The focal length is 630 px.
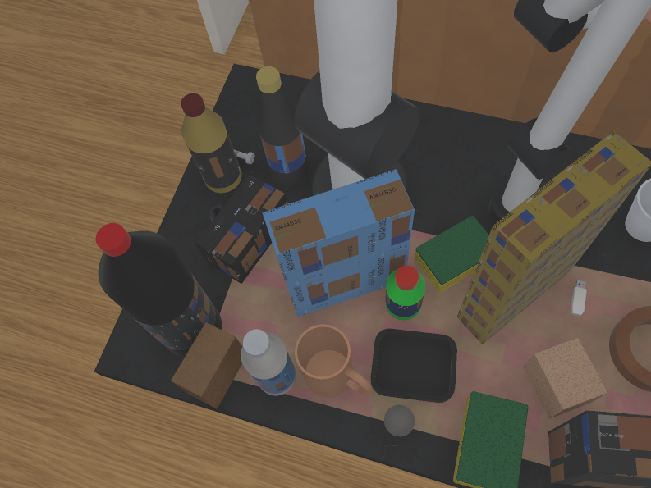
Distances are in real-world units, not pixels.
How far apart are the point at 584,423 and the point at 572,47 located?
0.617m

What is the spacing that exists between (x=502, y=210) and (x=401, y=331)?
0.762ft

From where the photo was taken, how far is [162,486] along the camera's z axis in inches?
58.29

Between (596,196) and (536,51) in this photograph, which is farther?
(536,51)

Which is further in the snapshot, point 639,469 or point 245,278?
point 245,278

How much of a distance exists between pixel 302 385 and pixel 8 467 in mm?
1046

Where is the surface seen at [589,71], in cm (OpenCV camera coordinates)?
(27.4, -17.9, 65.4)

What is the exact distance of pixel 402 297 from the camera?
82.1cm

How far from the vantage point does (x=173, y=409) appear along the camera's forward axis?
1.554 metres

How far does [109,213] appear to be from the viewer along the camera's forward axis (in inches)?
70.74

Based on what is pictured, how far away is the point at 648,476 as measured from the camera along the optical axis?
2.102 ft

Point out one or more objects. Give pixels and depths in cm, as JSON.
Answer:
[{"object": "bottle", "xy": [405, 293], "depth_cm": 81.7}, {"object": "sponge", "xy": [452, 253], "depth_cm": 88.6}]

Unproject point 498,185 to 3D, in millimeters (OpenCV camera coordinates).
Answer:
(268, -90, 973)

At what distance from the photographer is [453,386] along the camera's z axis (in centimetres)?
83.8

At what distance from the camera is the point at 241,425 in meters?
1.527

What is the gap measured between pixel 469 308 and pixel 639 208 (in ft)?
0.911

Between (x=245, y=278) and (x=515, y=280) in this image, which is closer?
(x=515, y=280)

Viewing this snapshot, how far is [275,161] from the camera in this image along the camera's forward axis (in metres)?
0.934
